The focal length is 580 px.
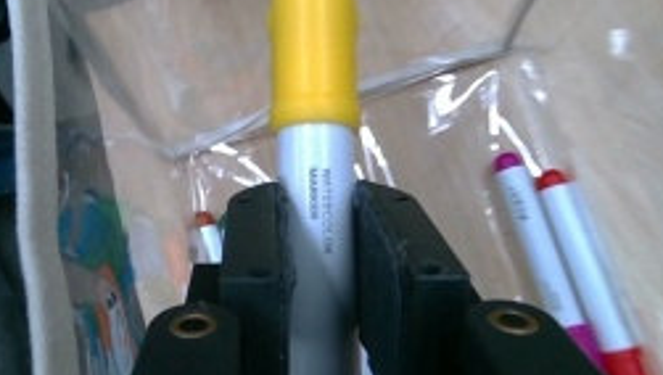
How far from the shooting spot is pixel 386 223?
0.290ft

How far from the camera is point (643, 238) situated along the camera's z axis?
0.30 m

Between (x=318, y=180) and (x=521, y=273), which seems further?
(x=521, y=273)

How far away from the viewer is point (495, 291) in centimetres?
29.7

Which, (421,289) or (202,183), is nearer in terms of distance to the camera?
(421,289)

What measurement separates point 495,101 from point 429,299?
26.9cm

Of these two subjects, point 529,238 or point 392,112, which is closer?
point 529,238

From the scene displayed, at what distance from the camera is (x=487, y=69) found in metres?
0.33

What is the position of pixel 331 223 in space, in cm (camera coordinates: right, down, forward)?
(0.0, 0.6, 9.9)

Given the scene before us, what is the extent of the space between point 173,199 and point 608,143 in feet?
0.77

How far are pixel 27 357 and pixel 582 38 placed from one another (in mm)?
347

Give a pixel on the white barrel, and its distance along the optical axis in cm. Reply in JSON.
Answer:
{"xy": [318, 257], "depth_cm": 9.6}

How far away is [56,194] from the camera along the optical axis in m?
0.10

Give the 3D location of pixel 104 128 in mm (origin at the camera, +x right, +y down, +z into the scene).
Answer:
(-133, -35, 323)

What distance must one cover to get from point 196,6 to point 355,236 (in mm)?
283

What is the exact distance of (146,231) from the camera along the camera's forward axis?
0.31 m

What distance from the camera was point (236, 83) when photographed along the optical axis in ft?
1.08

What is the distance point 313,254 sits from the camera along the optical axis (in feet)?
0.32
